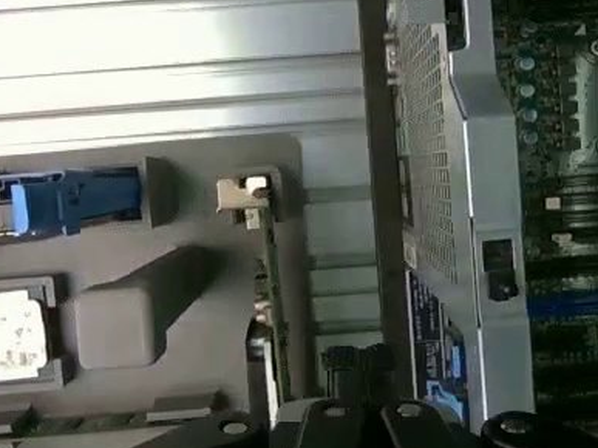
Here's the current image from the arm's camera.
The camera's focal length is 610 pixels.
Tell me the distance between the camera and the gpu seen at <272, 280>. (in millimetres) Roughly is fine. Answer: 287 millimetres
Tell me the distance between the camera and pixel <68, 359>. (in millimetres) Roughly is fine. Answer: 368 millimetres
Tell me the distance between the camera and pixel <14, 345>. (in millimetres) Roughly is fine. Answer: 356 millimetres
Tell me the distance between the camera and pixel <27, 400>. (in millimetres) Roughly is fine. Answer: 374 millimetres
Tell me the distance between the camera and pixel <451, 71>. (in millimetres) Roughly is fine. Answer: 203 millimetres
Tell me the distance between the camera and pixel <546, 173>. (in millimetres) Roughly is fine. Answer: 338 millimetres
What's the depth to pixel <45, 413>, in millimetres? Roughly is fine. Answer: 375 millimetres
